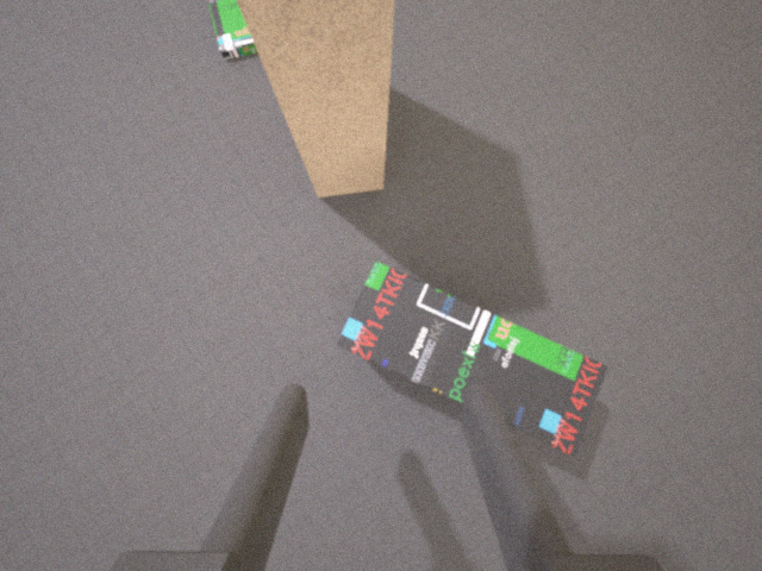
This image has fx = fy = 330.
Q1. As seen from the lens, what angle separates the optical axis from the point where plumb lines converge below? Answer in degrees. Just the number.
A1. 8

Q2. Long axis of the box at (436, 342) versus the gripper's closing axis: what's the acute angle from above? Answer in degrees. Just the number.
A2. 25

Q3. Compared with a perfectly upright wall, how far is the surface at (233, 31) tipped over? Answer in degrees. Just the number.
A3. 90

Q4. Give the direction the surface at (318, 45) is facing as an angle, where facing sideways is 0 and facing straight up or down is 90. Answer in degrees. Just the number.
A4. 0

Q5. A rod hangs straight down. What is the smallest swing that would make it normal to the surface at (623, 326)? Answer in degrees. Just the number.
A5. 0

